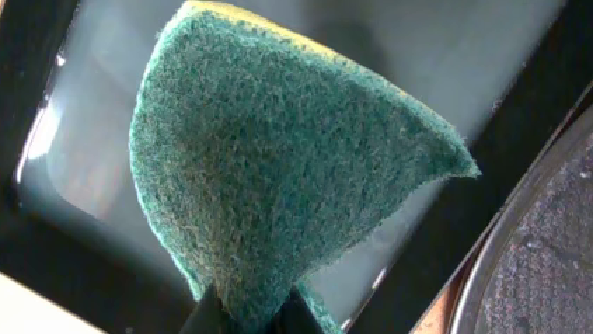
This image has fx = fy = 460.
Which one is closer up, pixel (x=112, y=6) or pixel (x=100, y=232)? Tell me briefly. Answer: Looks like pixel (x=112, y=6).
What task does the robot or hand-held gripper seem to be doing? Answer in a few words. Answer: Wiping a surface
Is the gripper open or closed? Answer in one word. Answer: Closed
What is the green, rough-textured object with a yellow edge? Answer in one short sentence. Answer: It is a scouring sponge.
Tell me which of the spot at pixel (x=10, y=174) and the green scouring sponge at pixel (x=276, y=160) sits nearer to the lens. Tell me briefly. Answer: The green scouring sponge is closest.
